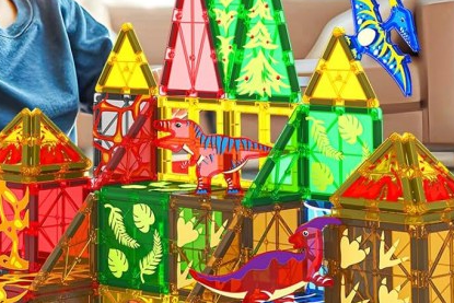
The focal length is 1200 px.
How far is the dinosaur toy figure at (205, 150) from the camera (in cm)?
106.3
